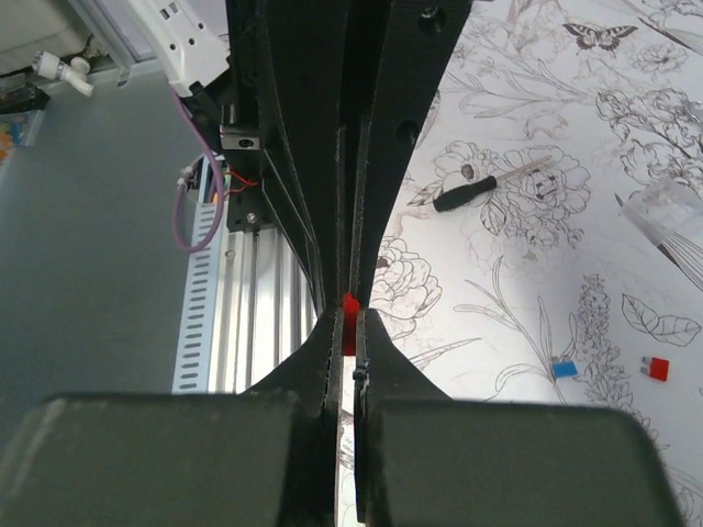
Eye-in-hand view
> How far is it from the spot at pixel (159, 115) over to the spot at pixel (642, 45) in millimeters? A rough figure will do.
The direct distance between the spot at pixel (159, 115) and the spot at pixel (642, 45) works out to 686 millimeters.
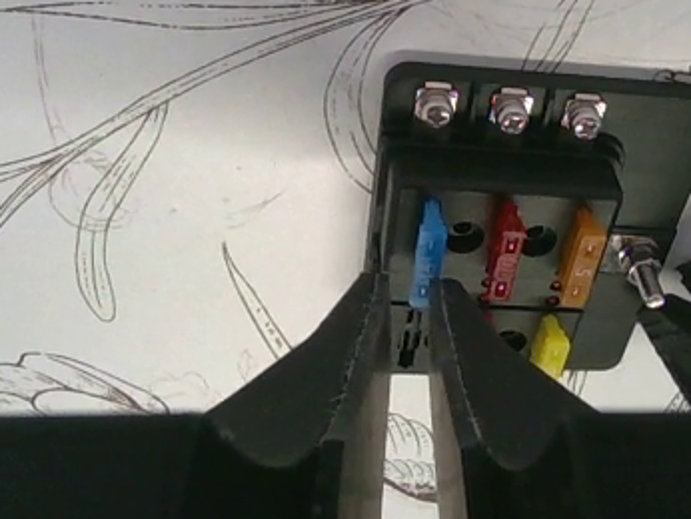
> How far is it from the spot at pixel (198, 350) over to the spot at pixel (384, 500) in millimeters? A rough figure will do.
The direct distance between the spot at pixel (198, 350) and the spot at pixel (384, 500) works out to 89 millimeters.
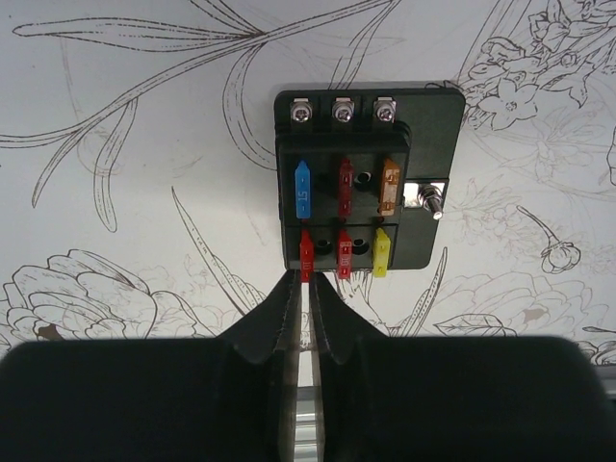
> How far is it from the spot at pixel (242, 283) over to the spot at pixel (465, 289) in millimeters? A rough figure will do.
The direct distance between the spot at pixel (242, 283) and the spot at pixel (465, 289) works out to 119 millimeters.
